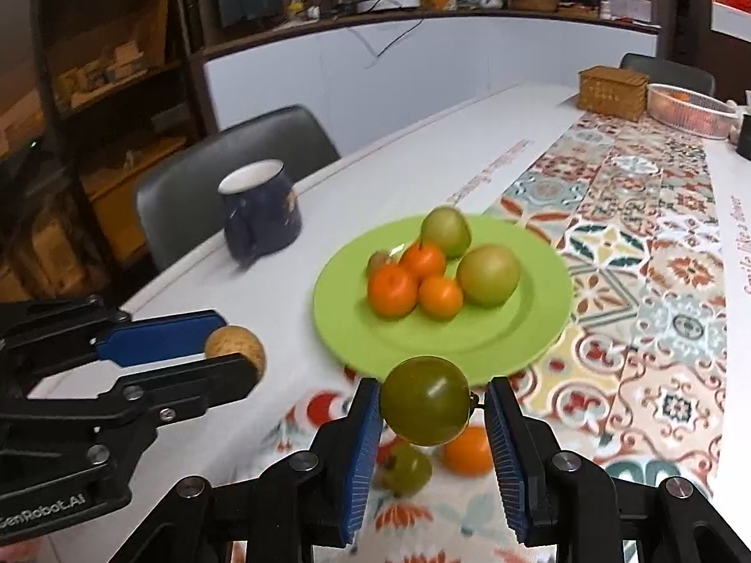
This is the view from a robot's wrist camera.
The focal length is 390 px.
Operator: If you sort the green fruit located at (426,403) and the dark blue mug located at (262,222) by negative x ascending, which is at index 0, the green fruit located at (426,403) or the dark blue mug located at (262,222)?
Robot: the green fruit
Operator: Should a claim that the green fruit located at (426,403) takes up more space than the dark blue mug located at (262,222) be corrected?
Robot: yes
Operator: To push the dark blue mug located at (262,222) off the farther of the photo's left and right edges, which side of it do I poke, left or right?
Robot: left
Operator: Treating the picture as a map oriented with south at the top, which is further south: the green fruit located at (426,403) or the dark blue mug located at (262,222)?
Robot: the dark blue mug
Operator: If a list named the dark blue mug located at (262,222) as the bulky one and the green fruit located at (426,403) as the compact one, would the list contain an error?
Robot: no
